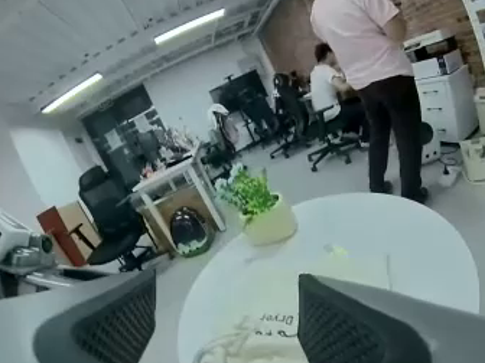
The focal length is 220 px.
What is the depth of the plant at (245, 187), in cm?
44.4
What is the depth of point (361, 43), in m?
0.85
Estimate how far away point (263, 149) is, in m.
4.84
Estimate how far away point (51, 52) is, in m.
2.44
